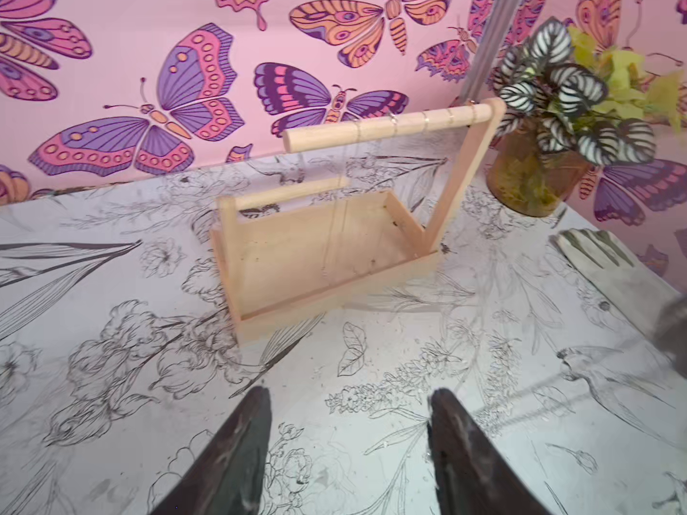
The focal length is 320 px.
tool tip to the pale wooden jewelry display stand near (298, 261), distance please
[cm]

38.4 centimetres

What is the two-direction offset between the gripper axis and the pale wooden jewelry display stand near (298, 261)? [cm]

left by 7.8 centimetres / down by 17.2 centimetres

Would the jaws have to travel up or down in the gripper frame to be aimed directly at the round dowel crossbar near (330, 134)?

up

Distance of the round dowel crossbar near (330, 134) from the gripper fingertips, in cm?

20.5 centimetres

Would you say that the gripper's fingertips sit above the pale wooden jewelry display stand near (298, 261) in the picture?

no

